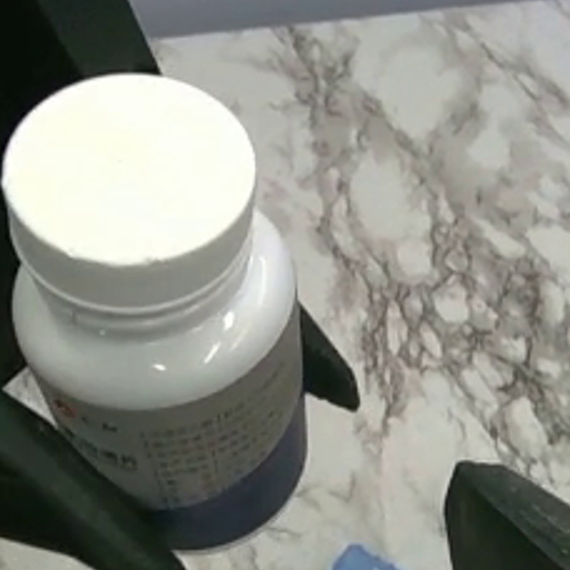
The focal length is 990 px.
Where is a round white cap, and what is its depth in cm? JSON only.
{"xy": [131, 171], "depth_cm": 14.7}
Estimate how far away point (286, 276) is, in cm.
16.8
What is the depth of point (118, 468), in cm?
18.0
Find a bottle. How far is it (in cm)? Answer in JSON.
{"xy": [153, 296], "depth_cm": 14.5}
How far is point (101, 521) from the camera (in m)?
0.187
